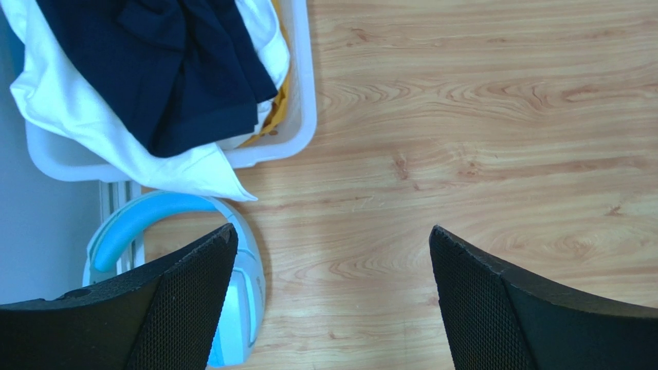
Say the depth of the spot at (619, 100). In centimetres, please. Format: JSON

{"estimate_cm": 44.0}

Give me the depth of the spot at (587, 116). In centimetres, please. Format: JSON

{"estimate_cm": 43.6}

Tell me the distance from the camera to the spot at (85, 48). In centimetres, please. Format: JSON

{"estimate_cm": 27.2}

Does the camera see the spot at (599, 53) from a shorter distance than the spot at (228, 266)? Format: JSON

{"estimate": false}

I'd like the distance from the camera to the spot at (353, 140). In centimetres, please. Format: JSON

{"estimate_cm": 42.1}

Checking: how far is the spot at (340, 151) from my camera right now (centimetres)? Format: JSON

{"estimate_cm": 41.9}

